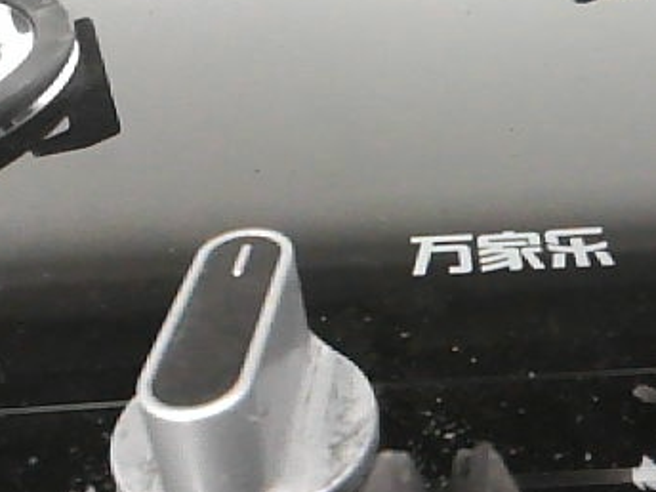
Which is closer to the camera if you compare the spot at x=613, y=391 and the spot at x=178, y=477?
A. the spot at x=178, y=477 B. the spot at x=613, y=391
A
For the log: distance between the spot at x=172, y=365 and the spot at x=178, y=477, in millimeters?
16 millimetres
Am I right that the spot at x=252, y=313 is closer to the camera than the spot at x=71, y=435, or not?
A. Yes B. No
A
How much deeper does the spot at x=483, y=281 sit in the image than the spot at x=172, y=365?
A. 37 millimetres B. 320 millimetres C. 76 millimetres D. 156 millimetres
C
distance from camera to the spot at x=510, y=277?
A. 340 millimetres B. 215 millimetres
B
